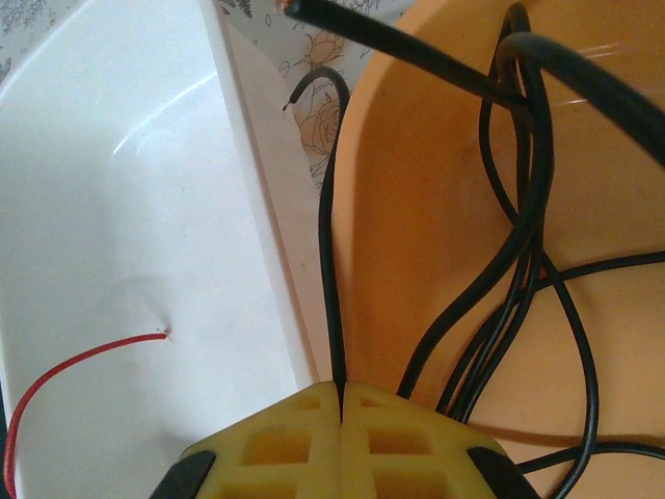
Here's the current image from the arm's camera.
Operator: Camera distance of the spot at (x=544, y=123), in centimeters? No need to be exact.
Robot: 9
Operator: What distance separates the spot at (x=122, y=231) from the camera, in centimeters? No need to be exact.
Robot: 24
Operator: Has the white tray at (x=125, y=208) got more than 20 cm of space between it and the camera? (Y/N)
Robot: Y
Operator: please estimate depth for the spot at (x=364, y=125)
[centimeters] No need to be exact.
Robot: 11
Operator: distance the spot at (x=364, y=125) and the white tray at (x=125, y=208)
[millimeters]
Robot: 189
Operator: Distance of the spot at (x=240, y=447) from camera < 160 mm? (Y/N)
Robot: Y
